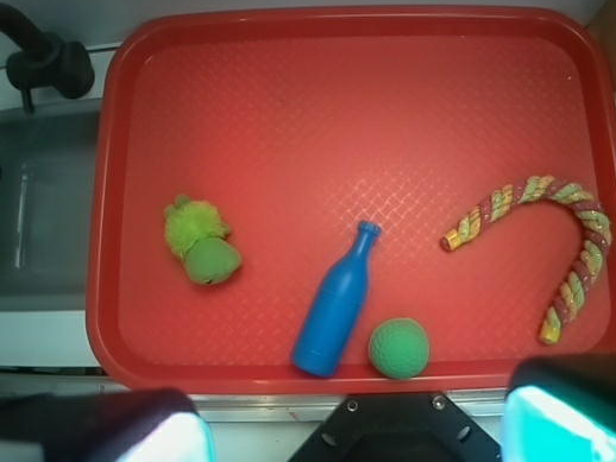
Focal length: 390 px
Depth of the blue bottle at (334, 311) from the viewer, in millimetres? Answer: 263 millimetres
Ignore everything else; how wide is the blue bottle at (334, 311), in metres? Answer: 0.033 metres
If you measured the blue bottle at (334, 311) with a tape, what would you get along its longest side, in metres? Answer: 0.110 metres
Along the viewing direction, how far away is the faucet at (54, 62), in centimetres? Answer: 27.6 centimetres
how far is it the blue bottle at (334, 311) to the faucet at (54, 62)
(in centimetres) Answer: 28.7 centimetres
